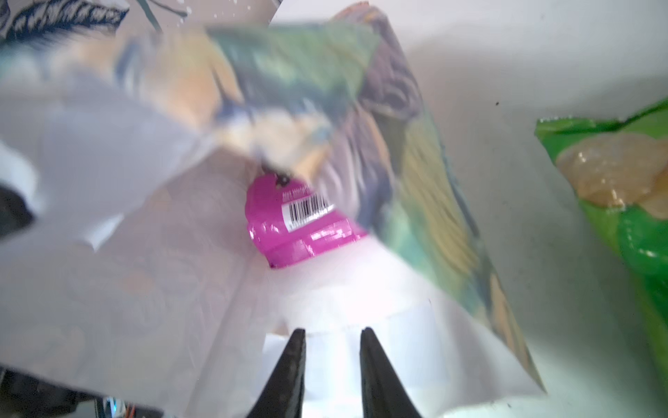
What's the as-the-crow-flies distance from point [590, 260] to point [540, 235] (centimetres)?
2.9

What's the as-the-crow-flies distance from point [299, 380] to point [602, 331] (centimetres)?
19.8

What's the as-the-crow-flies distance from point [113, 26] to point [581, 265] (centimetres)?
76.0

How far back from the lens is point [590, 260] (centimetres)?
16.1

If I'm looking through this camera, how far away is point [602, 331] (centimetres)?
14.9

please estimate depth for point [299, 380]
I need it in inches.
3.1

